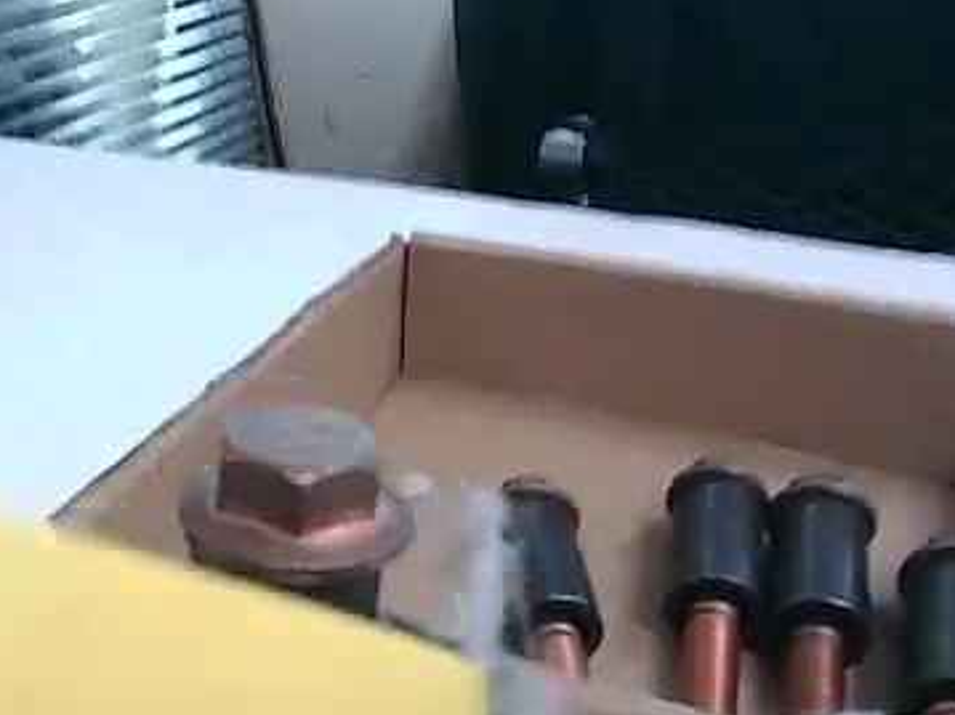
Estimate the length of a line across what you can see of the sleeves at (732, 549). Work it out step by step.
Real span ≈ 1.7 cm
Edges: (672, 551), (765, 549)
Span in pixels = √((765 − 672)² + (551 − 549)²) = 93 px
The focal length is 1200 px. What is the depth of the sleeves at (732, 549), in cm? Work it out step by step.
Depth = focal length × real span / span in pixels = 1200 × 1.7 / 93 = 21.9 cm
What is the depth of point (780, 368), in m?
0.270
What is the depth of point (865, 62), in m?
0.631
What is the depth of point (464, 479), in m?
0.279
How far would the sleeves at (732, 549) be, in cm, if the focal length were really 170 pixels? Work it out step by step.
Depth = focal length × real span / span in pixels = 170 × 1.7 / 93 = 3.1 cm
